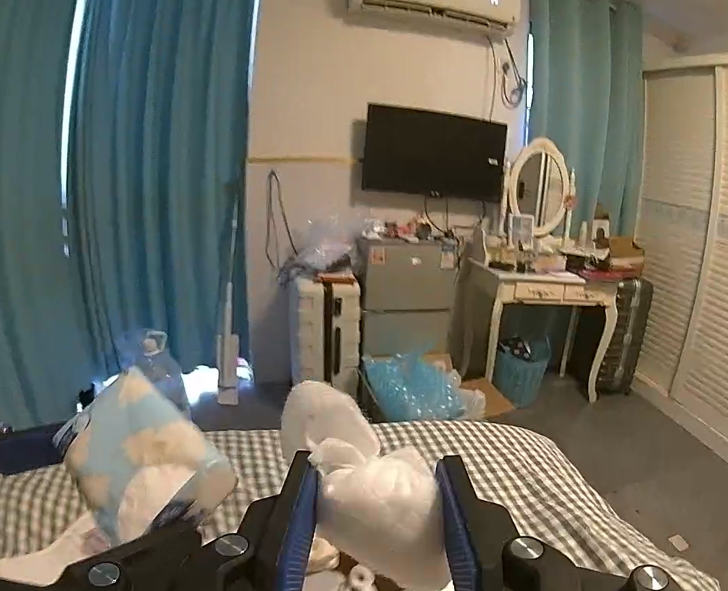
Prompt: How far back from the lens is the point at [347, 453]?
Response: 0.11 meters.

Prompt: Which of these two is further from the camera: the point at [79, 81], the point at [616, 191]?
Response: The point at [616, 191].

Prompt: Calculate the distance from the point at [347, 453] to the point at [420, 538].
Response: 0.03 meters.

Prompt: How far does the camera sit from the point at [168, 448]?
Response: 0.13 meters.

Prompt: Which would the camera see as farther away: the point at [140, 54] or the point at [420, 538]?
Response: The point at [140, 54].

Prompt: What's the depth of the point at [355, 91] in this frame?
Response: 1.95 meters.

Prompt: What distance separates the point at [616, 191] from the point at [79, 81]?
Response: 3.02 meters.

